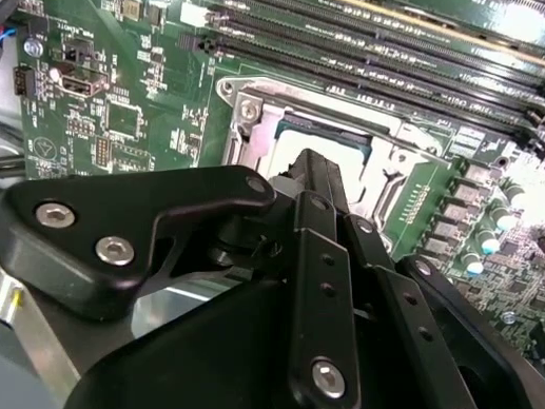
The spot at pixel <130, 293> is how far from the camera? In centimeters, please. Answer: 7.3 centimetres
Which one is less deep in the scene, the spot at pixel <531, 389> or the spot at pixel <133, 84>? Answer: the spot at pixel <531, 389>
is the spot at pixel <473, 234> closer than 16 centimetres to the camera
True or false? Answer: false
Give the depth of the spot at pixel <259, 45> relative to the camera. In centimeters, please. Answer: 17.1 centimetres
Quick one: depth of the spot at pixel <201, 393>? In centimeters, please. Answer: 6.2 centimetres
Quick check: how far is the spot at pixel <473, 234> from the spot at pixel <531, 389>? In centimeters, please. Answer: 12.7 centimetres
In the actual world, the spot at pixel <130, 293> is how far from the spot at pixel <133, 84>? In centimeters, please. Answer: 14.2 centimetres
